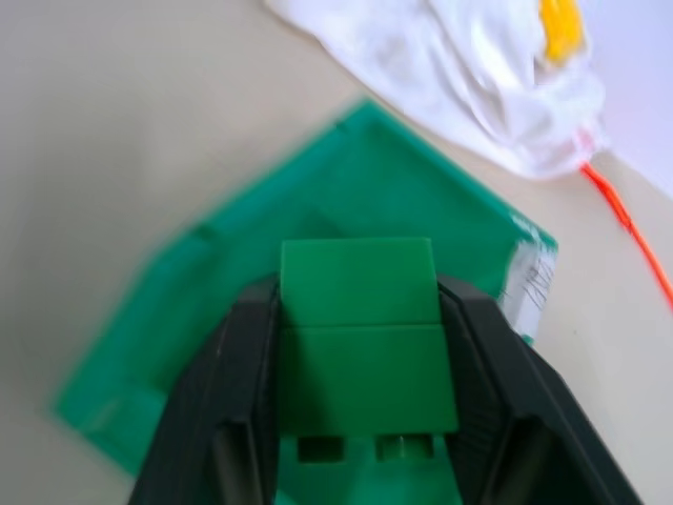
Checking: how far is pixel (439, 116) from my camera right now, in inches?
15 in
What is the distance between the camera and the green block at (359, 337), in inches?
3 in
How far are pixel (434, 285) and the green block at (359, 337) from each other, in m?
0.02 m
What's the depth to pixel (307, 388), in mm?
75 mm
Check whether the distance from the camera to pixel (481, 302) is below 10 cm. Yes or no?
yes
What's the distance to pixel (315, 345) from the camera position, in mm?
78 mm
